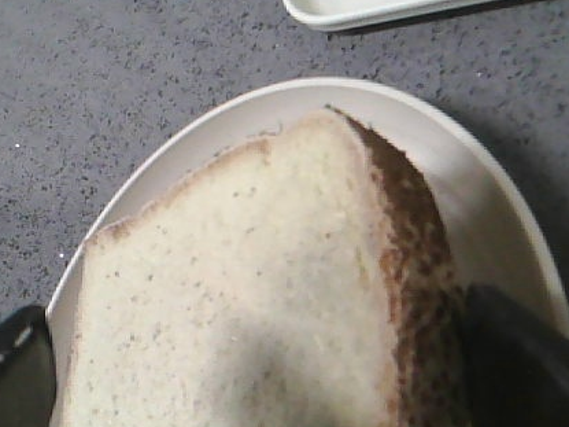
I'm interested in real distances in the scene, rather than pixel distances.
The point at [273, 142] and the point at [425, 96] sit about 9.4 cm from each other.
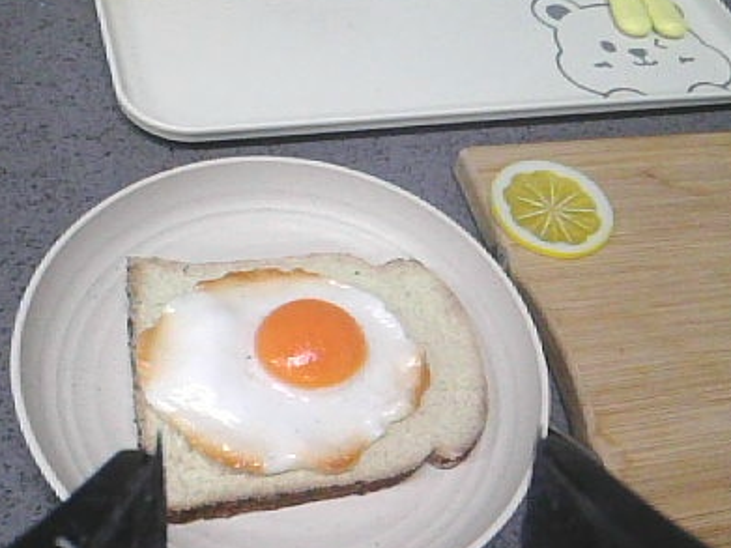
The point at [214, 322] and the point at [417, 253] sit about 10.0 cm from each other.
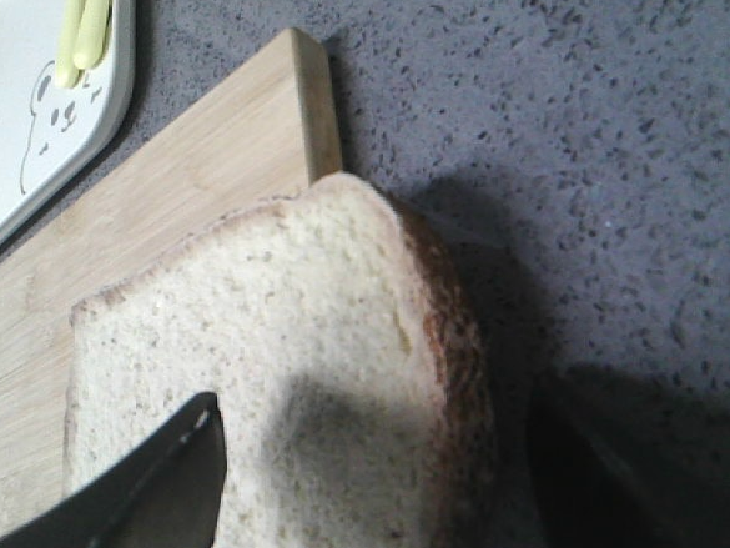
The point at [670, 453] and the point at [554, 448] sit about 2.9 cm from each other.
